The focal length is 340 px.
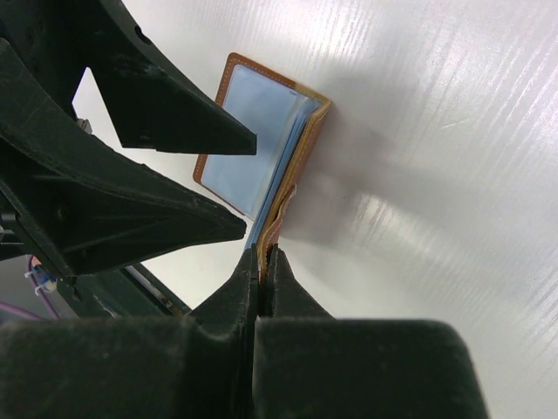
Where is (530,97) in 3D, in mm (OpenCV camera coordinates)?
(115, -52, 155)

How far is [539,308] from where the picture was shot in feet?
0.557

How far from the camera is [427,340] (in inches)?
1.29

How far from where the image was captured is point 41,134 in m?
0.093

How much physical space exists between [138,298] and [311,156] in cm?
26.7

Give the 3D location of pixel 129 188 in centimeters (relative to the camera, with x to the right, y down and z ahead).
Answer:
(-5.4, -0.8, 12.2)

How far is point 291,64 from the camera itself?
219 millimetres

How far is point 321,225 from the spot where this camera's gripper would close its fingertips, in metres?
0.088

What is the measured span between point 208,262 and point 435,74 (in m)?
0.222

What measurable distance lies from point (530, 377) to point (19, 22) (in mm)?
271

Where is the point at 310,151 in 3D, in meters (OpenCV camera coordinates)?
(0.019, -0.039, 0.221)

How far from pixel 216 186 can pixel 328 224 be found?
0.312 ft

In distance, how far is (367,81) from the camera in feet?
0.639

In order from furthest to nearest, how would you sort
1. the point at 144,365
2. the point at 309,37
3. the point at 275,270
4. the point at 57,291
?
the point at 57,291, the point at 309,37, the point at 275,270, the point at 144,365

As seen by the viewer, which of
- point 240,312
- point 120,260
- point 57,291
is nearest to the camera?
point 240,312

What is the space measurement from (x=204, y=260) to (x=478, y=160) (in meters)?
0.223

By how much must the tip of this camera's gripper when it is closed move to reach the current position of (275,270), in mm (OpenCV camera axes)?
(4, 0, -34)

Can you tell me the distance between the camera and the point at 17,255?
1.506 ft

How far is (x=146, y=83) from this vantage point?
0.533ft

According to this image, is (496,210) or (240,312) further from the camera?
(496,210)

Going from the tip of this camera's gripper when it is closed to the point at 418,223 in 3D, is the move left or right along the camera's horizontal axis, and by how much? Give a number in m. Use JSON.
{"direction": "right", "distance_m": 0.084}

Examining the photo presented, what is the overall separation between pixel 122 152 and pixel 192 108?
0.199m

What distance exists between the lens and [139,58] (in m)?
0.152

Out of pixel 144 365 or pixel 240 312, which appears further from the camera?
pixel 240 312

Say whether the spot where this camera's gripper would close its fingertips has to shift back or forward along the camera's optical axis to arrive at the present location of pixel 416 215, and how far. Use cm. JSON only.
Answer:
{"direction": "forward", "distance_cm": 4.5}

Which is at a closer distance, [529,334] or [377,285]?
[529,334]

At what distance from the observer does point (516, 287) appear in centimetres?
17.3
